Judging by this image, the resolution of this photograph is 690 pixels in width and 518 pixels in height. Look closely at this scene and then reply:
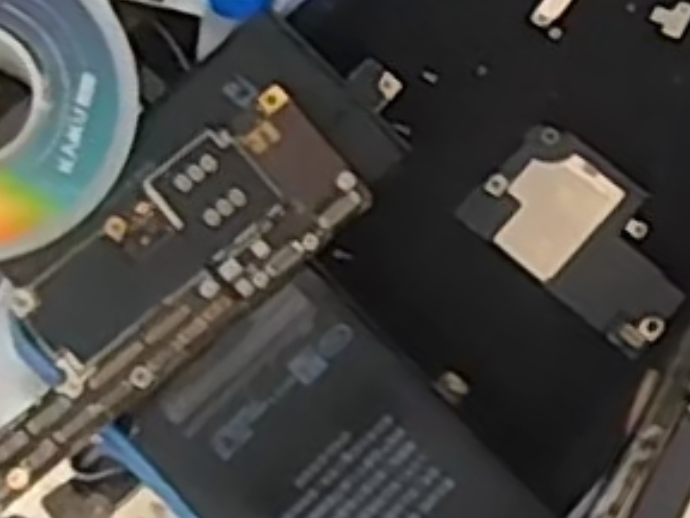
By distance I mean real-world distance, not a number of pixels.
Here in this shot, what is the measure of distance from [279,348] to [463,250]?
37mm

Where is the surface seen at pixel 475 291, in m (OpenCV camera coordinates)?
(0.022, 0.005, 0.233)

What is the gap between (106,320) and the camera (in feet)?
0.74

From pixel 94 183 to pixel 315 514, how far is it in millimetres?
65

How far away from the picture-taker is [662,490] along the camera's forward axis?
0.19 meters

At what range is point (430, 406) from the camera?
8.66 inches

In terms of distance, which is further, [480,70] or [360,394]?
[480,70]

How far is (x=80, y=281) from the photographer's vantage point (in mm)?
226

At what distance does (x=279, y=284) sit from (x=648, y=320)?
0.06 meters

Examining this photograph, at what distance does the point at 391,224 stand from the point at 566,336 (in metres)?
0.04

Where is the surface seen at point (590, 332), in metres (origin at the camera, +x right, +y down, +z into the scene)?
(0.041, 0.012, 0.230)

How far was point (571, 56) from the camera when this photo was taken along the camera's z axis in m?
0.25

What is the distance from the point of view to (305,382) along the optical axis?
0.729 ft

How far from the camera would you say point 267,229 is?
227mm

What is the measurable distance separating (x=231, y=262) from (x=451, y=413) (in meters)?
0.04

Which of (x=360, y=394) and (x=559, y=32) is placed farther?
(x=559, y=32)

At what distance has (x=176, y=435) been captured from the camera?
0.730 ft

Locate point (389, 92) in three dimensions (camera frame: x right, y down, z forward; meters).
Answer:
(0.008, -0.030, 0.247)

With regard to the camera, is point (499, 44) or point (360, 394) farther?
point (499, 44)

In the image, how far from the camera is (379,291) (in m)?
0.23
